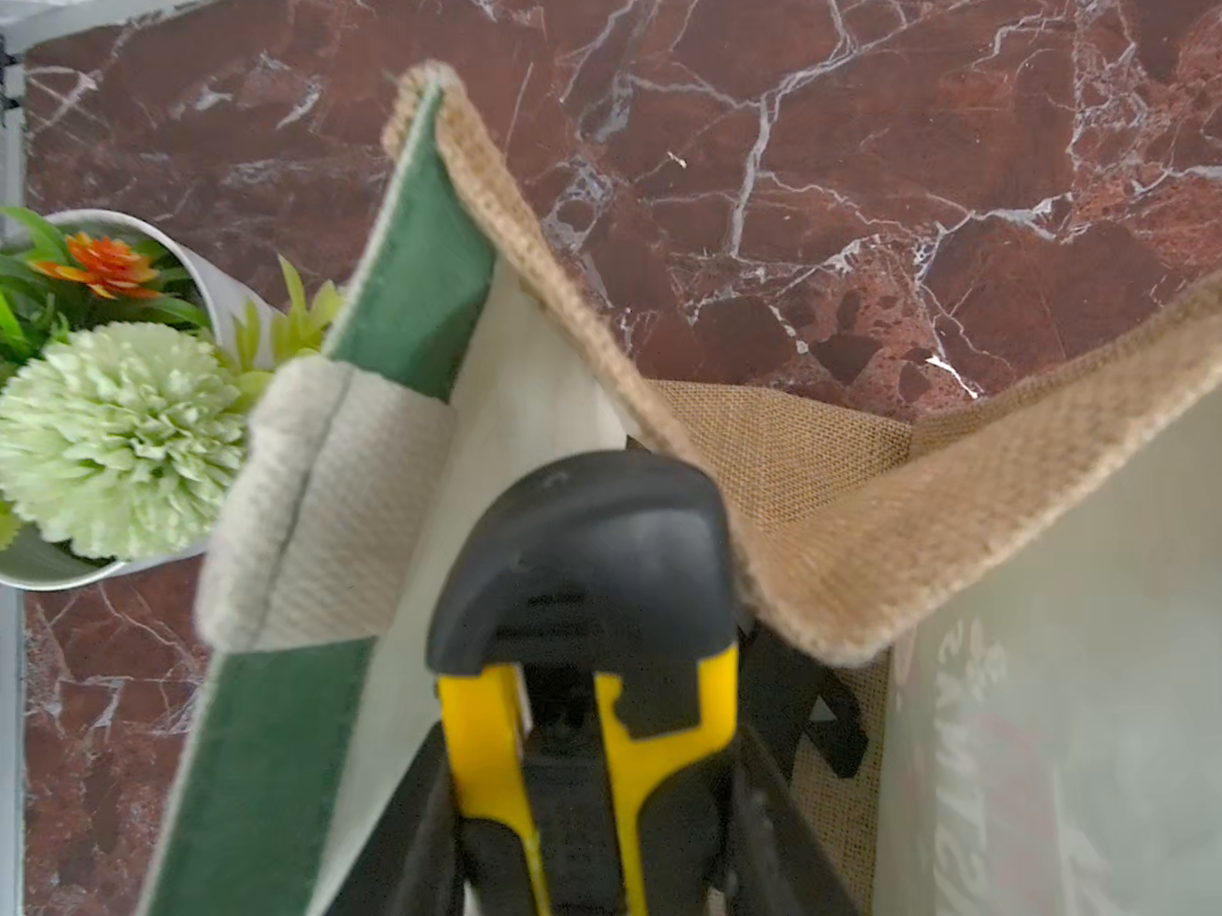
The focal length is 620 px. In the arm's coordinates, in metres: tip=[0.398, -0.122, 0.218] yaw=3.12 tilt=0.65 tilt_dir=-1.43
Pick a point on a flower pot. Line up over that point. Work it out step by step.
Flower pot: at (37, 566)
Where the gripper would land: (610, 756)
Offset right in the picture: about -0.225 m
Offset up in the picture: about 0.018 m
Picture right, in the arm's axes = (cos(yaw), sin(yaw)) = (cos(3.12), sin(3.12)) = (-1.000, 0.022)
Picture up, in the arm's axes = (-sin(yaw), cos(yaw)) = (-0.022, -1.000)
Move = offset right * picture right + offset up * picture up = -0.225 * (-1.000, 0.022) + 0.018 * (-0.022, -1.000) = (0.225, -0.023) m
Target = tip + move = (0.398, -0.122) + (0.225, -0.023) = (0.623, -0.145) m
Distance to move = sqrt(0.225^2 + (-0.023)^2) = 0.226 m
Lined up before the move (within 0.02 m)? 0.226 >= 0.02, so no
